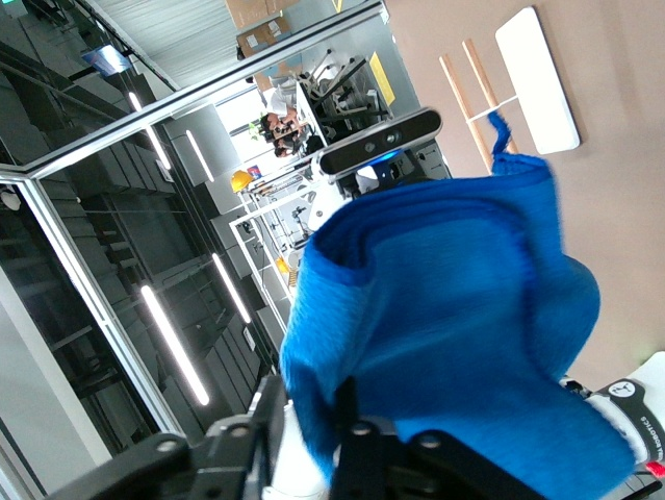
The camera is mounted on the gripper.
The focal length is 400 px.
camera depth of the spot at pixel (451,402) (cm)	16
camera proximity the spot at pixel (274,434) vs the spot at pixel (513,314)	spot at pixel (274,434)
measured depth of the spot at pixel (383,282) (cm)	16
distance from camera to the spot at pixel (481,224) (cm)	16
